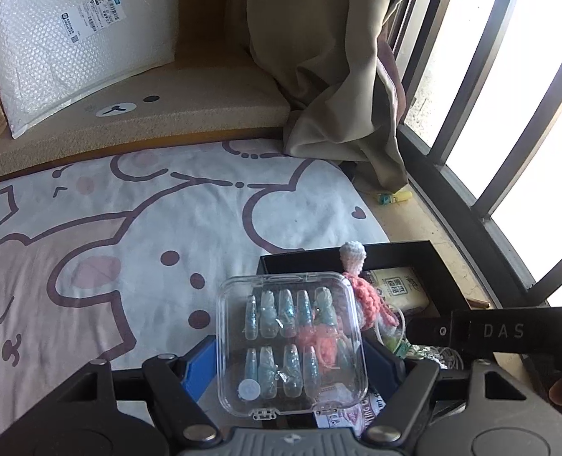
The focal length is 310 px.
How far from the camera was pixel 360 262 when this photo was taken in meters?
0.277

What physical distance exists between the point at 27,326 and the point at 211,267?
0.721 ft

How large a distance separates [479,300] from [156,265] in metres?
0.470

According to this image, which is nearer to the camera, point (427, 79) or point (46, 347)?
point (46, 347)

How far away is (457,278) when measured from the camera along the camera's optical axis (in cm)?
45.0

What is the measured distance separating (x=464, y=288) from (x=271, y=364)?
43.6 centimetres

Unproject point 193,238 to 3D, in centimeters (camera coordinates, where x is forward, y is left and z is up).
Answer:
(34.9, 10.0, -1.1)

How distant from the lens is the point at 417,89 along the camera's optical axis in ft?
1.645

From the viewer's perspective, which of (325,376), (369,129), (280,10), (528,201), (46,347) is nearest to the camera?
(325,376)

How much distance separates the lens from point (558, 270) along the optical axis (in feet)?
0.863

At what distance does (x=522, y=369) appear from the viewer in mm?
339

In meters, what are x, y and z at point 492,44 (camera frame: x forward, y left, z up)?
(0.303, -0.284, 0.270)

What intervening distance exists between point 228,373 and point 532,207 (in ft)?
1.403

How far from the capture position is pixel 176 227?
35.7 centimetres

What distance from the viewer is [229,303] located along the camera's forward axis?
147 millimetres

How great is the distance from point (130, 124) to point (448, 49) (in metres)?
0.525

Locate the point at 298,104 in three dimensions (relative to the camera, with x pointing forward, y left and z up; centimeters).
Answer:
(54.8, -3.0, 23.2)

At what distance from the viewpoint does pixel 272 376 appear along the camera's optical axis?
12.1cm

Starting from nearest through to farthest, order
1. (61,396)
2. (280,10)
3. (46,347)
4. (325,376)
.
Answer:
1. (61,396)
2. (325,376)
3. (46,347)
4. (280,10)

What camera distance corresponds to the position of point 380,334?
0.902ft

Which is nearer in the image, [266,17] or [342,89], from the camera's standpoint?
[342,89]

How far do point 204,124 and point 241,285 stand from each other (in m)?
0.374

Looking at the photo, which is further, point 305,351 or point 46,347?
point 46,347
